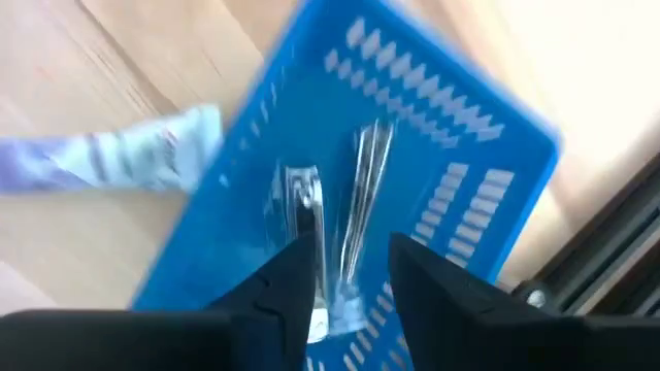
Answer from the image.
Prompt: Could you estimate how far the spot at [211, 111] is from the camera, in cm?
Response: ~13.8 cm

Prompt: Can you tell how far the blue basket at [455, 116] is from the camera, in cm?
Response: ~14.4 cm

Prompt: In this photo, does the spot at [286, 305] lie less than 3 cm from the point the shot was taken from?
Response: no

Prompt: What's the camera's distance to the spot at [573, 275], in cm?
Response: ~19.0 cm

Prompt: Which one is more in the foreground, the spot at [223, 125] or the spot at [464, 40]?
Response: the spot at [223, 125]

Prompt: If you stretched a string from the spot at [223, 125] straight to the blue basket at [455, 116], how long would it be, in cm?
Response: ~10.2 cm

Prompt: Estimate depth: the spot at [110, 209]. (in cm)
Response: ~14.3 cm

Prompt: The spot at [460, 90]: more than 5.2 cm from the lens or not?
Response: yes

